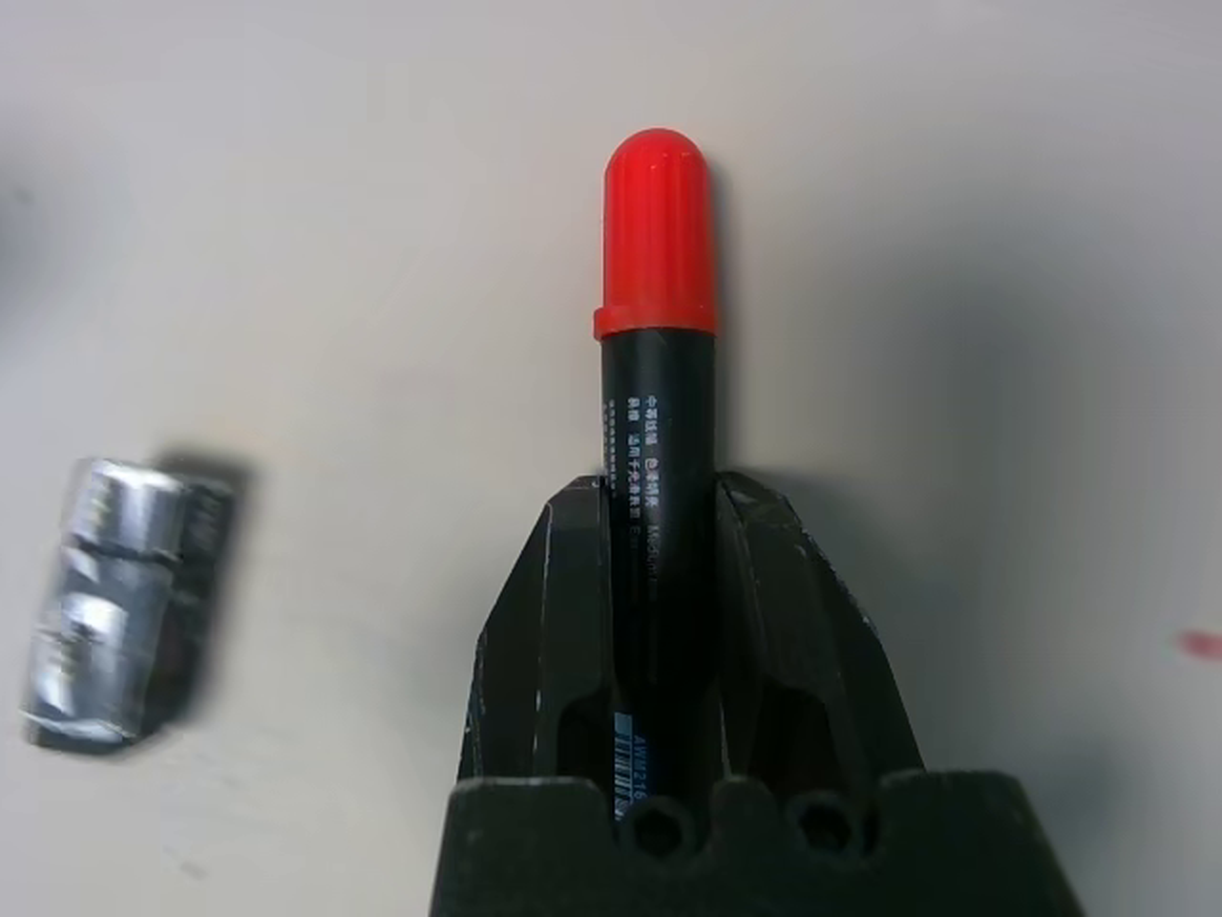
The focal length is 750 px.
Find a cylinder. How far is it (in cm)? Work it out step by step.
Location: (125, 602)
Edges: (98, 754), (154, 467)
Span in the image = sqrt((154 - 98)^2 + (754 - 467)^2) = 292 px
Real span ≈ 4.3 cm
Distance from the camera = focal length * real span / span in the image = 750 * 4.3 / 292 = 11.0 cm
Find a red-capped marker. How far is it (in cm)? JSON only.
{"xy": [655, 363], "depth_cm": 11.0}
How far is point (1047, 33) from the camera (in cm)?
12.3
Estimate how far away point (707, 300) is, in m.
0.117
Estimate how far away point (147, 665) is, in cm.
11.4
